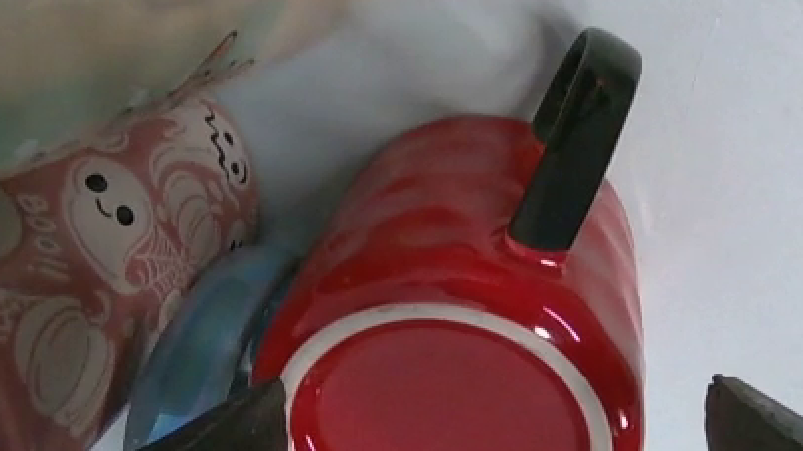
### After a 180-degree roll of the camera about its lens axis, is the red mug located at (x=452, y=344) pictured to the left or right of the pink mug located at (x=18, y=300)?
left

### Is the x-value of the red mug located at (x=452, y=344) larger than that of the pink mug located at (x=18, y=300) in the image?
yes

